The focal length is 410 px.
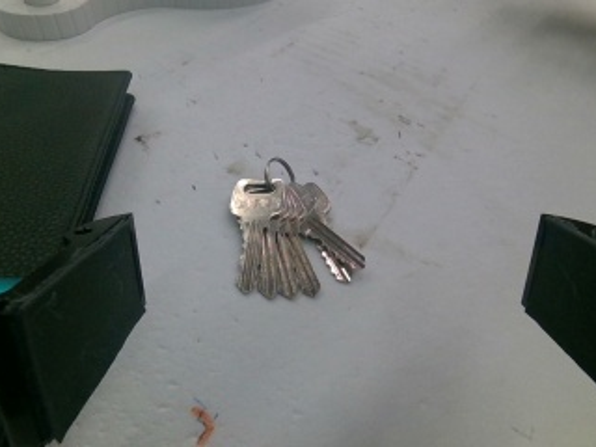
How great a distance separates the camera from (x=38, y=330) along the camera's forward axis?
0.059 m

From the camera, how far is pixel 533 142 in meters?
0.238

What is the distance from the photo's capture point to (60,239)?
139 millimetres

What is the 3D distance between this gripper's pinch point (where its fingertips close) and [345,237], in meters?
0.063

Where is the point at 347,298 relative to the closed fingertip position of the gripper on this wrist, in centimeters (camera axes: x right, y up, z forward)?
(1.0, -2.1, 4.2)

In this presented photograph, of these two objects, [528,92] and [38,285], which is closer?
[38,285]

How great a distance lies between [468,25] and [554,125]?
13.8cm

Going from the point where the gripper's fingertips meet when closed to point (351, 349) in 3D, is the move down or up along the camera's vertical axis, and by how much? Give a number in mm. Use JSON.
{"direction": "down", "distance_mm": 37}

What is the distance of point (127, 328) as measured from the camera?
87 millimetres

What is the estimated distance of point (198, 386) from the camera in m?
0.128

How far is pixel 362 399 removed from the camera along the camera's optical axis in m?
0.132

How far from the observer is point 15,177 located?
15.5 cm

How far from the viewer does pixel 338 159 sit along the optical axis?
208mm

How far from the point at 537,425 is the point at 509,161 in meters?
0.141

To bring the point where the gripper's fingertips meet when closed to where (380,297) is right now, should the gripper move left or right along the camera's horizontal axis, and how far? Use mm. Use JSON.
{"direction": "right", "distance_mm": 23}

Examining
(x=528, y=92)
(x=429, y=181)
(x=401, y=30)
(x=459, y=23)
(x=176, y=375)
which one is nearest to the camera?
(x=176, y=375)

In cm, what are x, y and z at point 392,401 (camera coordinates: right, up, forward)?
(3.1, -5.8, 13.2)

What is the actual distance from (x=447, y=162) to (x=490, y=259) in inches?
2.48

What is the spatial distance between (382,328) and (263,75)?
17.4 centimetres

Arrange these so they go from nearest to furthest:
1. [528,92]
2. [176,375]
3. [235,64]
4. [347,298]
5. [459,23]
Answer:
1. [176,375]
2. [347,298]
3. [235,64]
4. [528,92]
5. [459,23]

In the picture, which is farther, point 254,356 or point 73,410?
point 254,356

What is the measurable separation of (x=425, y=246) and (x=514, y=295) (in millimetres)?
40

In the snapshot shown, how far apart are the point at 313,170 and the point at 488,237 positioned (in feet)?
0.287

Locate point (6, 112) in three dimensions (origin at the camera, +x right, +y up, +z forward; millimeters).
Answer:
(-129, 49, 178)

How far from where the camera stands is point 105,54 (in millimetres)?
246

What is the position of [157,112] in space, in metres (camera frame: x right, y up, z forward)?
(-0.075, 0.059, 0.215)

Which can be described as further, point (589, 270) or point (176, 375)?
point (176, 375)
